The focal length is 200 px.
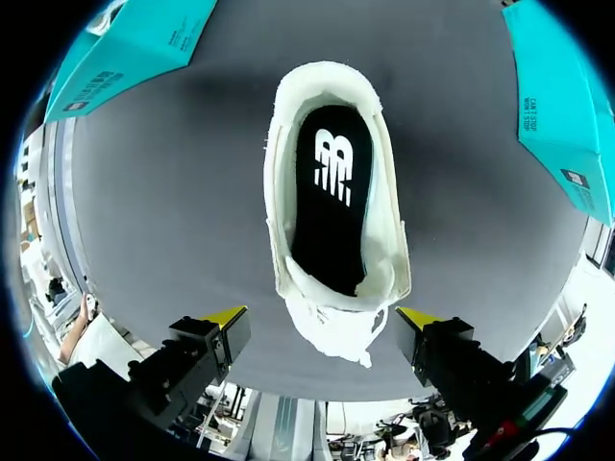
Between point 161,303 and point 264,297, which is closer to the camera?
point 264,297

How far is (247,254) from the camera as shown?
0.749 ft

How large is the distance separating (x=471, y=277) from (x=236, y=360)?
0.454 meters

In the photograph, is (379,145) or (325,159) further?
(325,159)

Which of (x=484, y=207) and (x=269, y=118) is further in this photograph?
(x=484, y=207)

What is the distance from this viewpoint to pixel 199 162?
18.4 cm

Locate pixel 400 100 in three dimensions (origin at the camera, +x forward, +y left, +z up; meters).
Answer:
(0.154, -0.076, 0.133)

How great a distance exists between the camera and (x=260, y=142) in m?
0.177

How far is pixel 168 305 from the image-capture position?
28.2cm

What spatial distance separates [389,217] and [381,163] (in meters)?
0.033

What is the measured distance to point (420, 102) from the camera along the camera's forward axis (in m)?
0.153

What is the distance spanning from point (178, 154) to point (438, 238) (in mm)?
325

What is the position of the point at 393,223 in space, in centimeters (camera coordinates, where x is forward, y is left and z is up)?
(11.6, -4.3, 0.8)

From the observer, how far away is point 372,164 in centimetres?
13.8

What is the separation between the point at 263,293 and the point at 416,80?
1.018 ft

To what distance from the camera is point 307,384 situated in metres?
0.358

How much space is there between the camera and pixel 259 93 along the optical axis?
15.6 cm
